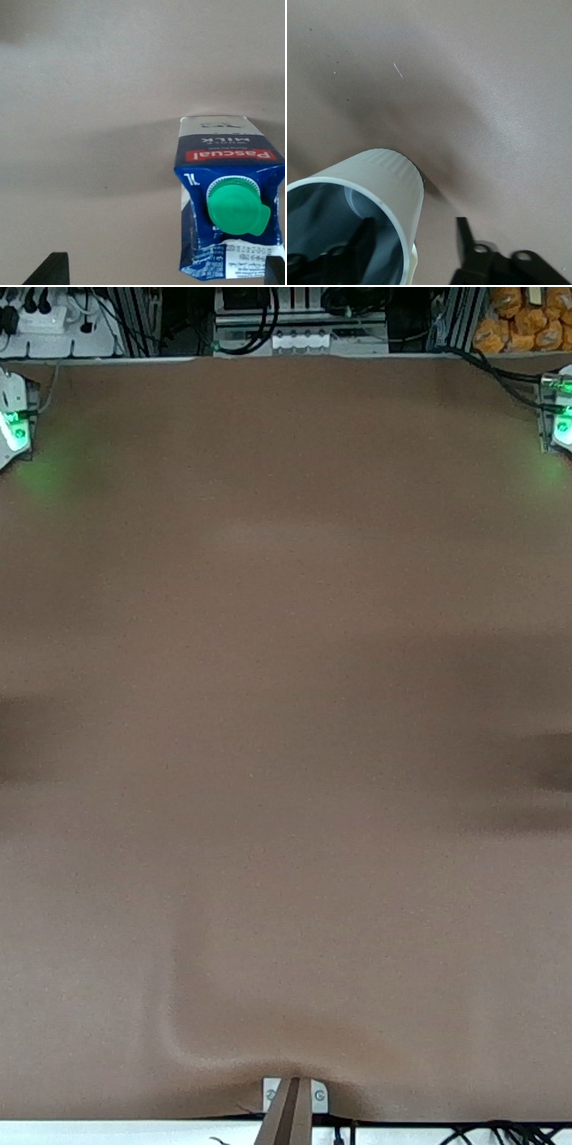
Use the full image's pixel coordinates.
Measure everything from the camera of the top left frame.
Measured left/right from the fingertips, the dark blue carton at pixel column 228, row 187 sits 0.034 meters to the right.
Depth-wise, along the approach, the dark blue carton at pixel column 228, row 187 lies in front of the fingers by 0.030 meters.
